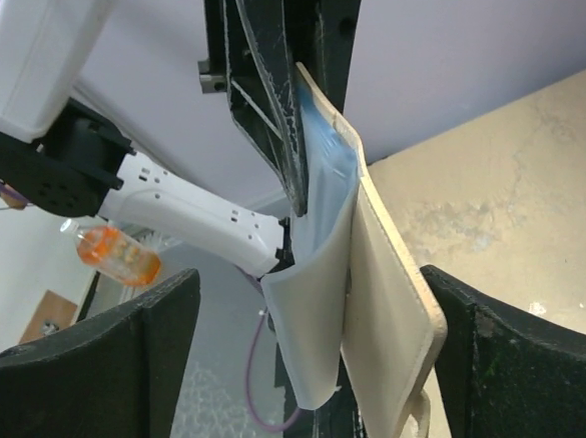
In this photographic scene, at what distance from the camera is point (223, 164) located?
77.1 cm

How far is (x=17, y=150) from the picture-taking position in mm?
333

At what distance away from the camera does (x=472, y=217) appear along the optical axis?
0.523 meters

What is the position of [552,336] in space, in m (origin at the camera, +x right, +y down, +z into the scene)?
(0.053, 0.024, 0.076)

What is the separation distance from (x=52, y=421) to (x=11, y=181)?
0.360 m

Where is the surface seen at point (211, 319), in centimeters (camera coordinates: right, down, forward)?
(-14.5, 18.0, 70.4)

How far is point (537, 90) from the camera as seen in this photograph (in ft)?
1.996

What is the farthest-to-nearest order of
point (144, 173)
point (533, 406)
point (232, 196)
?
point (232, 196), point (144, 173), point (533, 406)

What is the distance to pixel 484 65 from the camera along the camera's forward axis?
592 mm

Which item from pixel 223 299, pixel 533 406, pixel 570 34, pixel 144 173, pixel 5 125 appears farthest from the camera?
pixel 223 299

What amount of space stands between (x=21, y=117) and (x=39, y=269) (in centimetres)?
245.7

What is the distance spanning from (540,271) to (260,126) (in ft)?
1.273

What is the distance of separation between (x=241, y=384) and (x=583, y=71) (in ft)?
2.238

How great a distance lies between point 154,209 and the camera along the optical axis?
40.8 cm

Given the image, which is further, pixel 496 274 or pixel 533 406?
pixel 496 274

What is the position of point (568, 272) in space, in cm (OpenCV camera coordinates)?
(30.3, 5.9, 41.3)

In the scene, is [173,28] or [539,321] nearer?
[539,321]

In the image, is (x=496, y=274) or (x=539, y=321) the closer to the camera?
(x=539, y=321)

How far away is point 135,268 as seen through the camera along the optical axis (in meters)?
0.839

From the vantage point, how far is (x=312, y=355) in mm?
141

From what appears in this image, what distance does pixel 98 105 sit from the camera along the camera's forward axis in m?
0.682

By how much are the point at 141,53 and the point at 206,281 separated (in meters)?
0.414

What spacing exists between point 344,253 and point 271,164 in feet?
0.272
